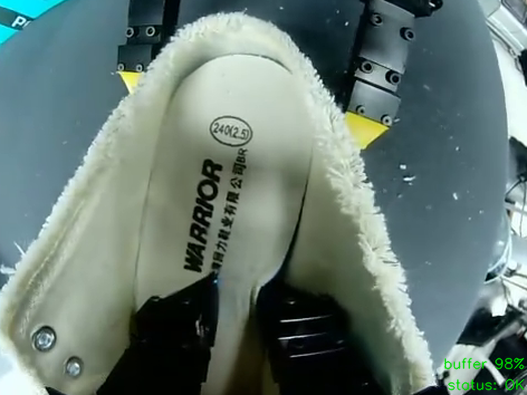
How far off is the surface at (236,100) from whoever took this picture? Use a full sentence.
In this image, the depth of the surface at (236,100) is roughly 0.09 meters.
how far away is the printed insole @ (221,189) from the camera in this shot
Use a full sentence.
The distance between the camera and the printed insole @ (221,189) comes out to 0.09 meters.
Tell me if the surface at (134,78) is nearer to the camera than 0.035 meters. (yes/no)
no
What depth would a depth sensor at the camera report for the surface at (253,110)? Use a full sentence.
In this image, the depth of the surface at (253,110) is roughly 0.09 meters.
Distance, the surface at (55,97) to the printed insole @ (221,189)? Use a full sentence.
The distance from the surface at (55,97) to the printed insole @ (221,189) is 0.17 meters.
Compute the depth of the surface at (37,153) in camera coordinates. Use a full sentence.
The distance between the lens and the surface at (37,153) is 0.13 meters.
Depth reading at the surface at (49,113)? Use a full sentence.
The estimated depth of the surface at (49,113) from the camera is 0.12 meters.
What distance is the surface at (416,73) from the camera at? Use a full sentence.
From where the picture was taken, the surface at (416,73) is about 0.10 meters away.
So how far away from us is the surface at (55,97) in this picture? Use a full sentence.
The scene depth at the surface at (55,97) is 0.12 meters.
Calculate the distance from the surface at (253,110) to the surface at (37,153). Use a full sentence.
Between the surface at (253,110) and the surface at (37,153), the distance is 0.19 meters.
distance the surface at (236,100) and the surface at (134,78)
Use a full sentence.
From the surface at (236,100) to the surface at (134,78) it is 0.05 meters.
